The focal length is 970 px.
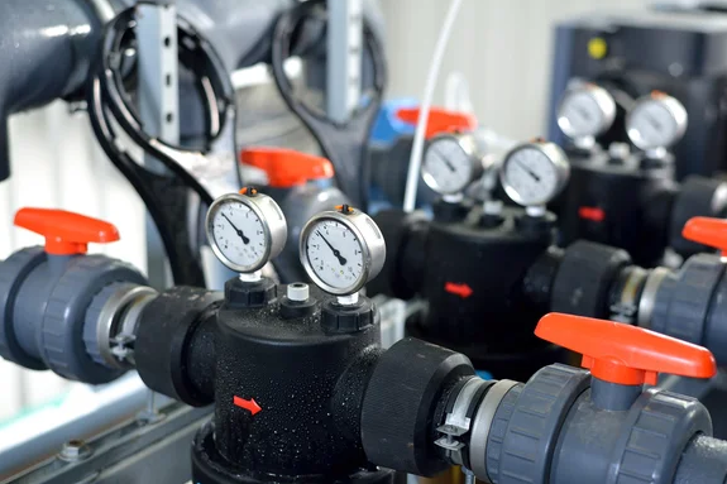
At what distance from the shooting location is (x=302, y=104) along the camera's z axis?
4.60ft

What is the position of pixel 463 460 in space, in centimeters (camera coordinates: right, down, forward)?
(8, 18, 78)

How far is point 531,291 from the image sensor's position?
1115mm

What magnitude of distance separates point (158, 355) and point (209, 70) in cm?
46

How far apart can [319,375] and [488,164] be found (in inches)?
24.2

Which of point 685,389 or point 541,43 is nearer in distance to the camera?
point 685,389

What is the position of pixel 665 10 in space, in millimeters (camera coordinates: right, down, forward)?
(624, -478, 2000)

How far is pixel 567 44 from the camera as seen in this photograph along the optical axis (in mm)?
1921

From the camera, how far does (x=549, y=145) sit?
1.15 meters

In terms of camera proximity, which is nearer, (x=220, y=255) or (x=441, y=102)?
(x=220, y=255)

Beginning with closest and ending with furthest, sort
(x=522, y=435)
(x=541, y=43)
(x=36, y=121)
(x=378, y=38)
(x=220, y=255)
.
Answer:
(x=522, y=435) < (x=220, y=255) < (x=36, y=121) < (x=378, y=38) < (x=541, y=43)

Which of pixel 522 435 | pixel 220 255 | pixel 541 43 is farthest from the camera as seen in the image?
pixel 541 43

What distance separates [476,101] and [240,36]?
155cm

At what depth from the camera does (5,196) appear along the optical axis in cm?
126

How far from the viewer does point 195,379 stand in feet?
2.90

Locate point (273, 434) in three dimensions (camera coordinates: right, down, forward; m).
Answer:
(-0.08, 0.16, 0.81)

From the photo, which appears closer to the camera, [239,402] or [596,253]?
[239,402]

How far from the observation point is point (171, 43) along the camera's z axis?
1.13 meters

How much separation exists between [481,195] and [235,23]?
0.45 meters

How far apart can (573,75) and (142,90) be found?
3.42 feet

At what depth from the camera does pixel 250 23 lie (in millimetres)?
1335

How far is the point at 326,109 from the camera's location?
1.56 meters

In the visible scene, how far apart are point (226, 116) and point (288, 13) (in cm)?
26
